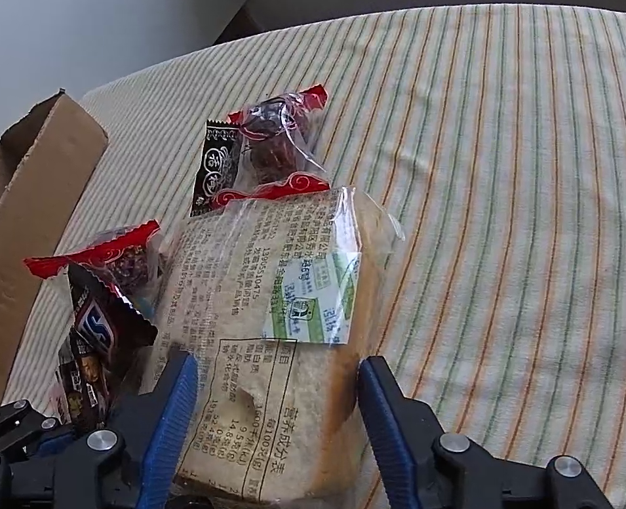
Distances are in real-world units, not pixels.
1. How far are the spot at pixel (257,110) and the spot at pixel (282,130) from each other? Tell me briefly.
Straight line: 2 cm.
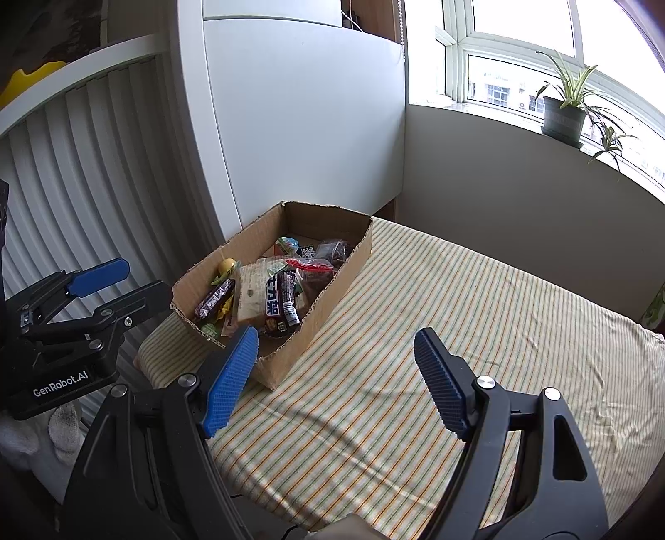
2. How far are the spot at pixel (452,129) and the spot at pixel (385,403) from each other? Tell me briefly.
Straight line: 74 cm.
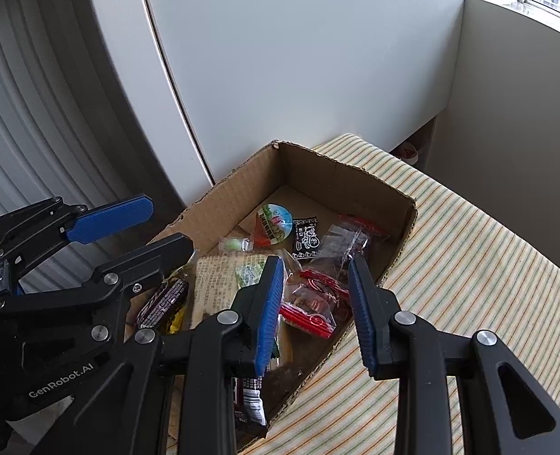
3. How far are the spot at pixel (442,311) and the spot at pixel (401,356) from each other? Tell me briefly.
Straight line: 18 cm.
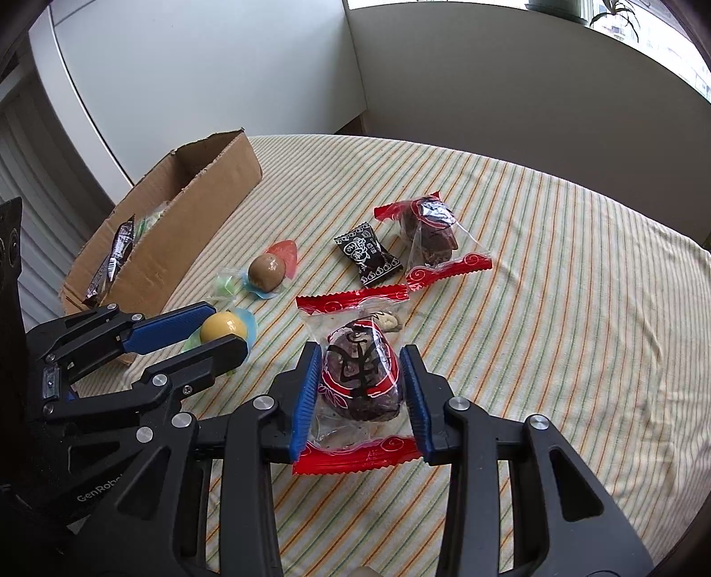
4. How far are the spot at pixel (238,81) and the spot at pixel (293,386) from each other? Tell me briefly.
Straight line: 50 cm.
